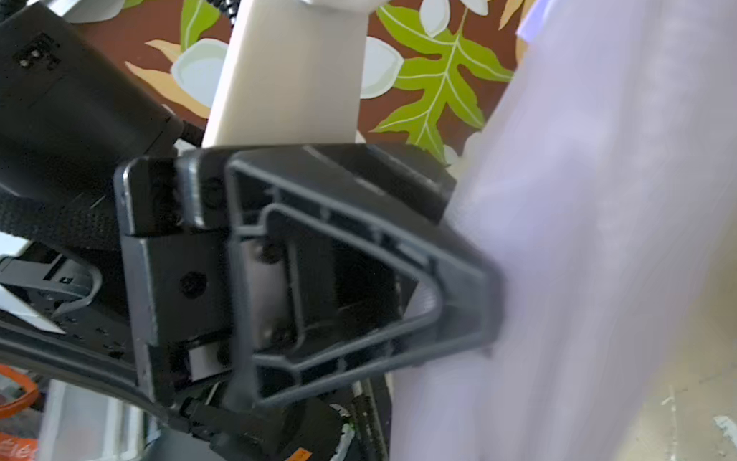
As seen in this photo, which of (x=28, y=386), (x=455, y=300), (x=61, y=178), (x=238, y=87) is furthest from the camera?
(x=28, y=386)

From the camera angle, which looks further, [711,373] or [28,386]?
[28,386]

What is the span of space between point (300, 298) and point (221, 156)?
0.041m

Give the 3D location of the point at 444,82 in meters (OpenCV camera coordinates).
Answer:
(0.111, -0.193, 0.666)

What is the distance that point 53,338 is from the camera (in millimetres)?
405

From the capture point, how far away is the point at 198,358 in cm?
15.0

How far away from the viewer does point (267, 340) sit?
0.139 m

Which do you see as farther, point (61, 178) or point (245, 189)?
point (61, 178)

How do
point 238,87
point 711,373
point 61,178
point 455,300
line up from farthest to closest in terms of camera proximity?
point 711,373, point 61,178, point 238,87, point 455,300

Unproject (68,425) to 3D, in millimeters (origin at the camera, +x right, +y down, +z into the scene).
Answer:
(-373, 234, 736)

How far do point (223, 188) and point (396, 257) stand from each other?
0.056 m

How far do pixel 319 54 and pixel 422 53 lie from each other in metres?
0.519

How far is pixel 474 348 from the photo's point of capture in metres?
0.098

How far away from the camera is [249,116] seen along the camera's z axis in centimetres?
15.7

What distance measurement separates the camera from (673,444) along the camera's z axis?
0.285 meters

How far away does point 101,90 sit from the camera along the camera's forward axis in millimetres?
195

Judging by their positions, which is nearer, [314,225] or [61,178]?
[314,225]

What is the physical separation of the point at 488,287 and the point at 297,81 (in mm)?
97

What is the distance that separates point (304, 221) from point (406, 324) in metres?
0.035

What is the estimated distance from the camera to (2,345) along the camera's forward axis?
0.405 meters

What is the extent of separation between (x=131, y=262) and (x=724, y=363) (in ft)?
1.122

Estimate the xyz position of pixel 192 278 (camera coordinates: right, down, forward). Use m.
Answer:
(-0.046, 0.012, 0.148)

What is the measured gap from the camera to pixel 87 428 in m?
0.734
